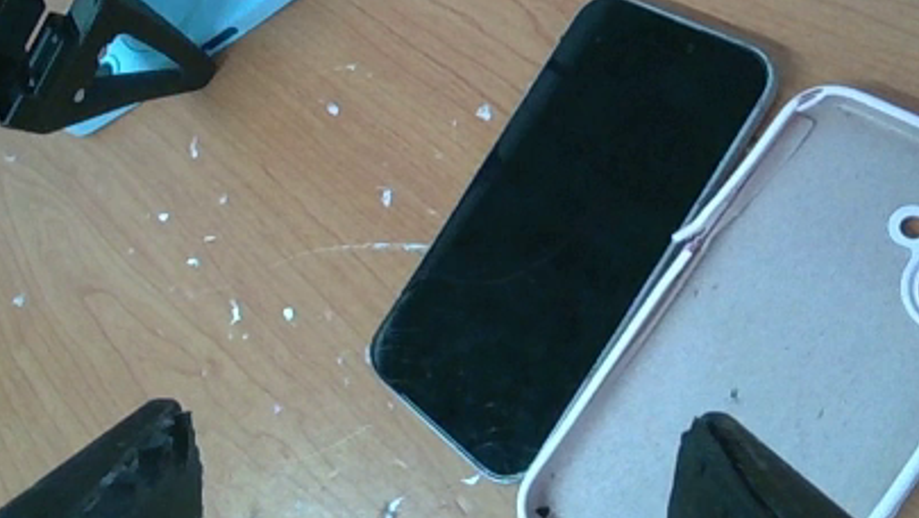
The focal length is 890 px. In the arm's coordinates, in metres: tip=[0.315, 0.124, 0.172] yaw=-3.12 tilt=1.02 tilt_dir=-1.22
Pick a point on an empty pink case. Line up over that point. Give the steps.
Empty pink case: pixel (793, 348)
Going straight down, the gripper lands at: (752, 516)
Error right in the picture: about 0.017 m
Error up in the picture: about 0.040 m
Picture right, in the arm's axes = (cos(yaw), sin(yaw)) = (cos(-3.12), sin(-3.12)) = (-1.000, -0.022)
Picture up, in the arm's axes = (-sin(yaw), cos(yaw)) = (0.022, -1.000)
Move = error right * picture right + error up * picture up = 0.017 * (-1.000, -0.022) + 0.040 * (0.022, -1.000) = (-0.016, -0.040) m
Goal = tip + move = (0.315, 0.124) + (-0.016, -0.040) = (0.299, 0.084) m
Distance to move = sqrt((-0.016)^2 + (-0.040)^2) = 0.043 m
Lined up before the move (within 0.02 m)? 0.043 >= 0.02, so no
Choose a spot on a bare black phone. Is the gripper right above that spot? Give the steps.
Bare black phone: pixel (577, 212)
Going straight down, the gripper lands at: (752, 516)
Error right in the picture: about -0.036 m
Error up in the picture: about 0.087 m
Picture right, in the arm's axes = (cos(yaw), sin(yaw)) = (cos(-3.12), sin(-3.12)) = (-1.000, -0.022)
Picture up, in the arm's axes = (-sin(yaw), cos(yaw)) = (0.022, -1.000)
Move = error right * picture right + error up * picture up = -0.036 * (-1.000, -0.022) + 0.087 * (0.022, -1.000) = (0.038, -0.086) m
Goal = tip + move = (0.315, 0.124) + (0.038, -0.086) = (0.353, 0.038) m
Distance to move = sqrt(0.038^2 + (-0.086)^2) = 0.094 m
Lined up (within 0.02 m)? 0.094 >= 0.02, so no
